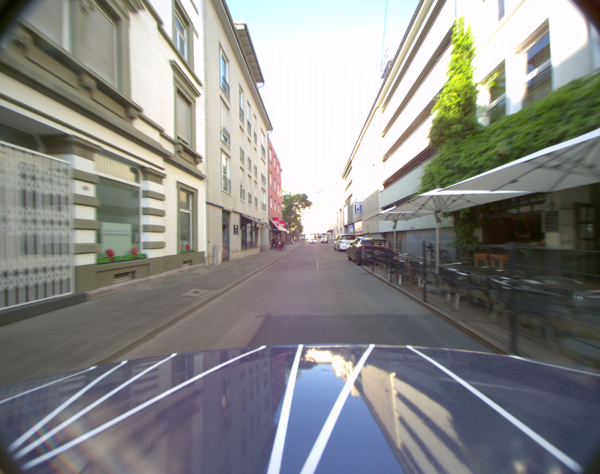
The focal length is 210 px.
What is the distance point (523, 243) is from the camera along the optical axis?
8.72 metres

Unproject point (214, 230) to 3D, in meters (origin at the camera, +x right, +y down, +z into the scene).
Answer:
(-4.52, -0.45, 11.04)

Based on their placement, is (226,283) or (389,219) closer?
(226,283)

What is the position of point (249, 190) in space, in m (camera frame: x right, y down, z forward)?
(-4.24, -4.00, 17.19)

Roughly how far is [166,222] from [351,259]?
10.6m

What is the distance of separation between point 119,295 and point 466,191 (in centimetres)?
804

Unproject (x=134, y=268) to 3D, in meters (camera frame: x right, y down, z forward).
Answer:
(-4.74, 0.81, 5.98)

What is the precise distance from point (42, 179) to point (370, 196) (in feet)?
78.7

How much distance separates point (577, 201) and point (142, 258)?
12567 mm

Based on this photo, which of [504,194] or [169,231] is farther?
[169,231]

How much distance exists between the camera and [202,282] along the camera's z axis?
745 centimetres

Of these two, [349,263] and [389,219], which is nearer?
[389,219]

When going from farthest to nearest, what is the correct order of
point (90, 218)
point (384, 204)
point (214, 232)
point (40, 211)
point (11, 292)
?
point (384, 204) → point (214, 232) → point (90, 218) → point (40, 211) → point (11, 292)

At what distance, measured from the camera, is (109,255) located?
5510 mm

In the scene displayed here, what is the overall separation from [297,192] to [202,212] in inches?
1634

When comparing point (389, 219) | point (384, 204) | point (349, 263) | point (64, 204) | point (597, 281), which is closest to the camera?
point (64, 204)

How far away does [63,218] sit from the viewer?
4409 mm

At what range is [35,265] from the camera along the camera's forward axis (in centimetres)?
389

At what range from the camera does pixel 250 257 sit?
54.2 ft

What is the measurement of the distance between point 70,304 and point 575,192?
9330 mm

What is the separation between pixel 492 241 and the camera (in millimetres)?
8378

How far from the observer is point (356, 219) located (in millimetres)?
32953

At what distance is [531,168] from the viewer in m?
2.46
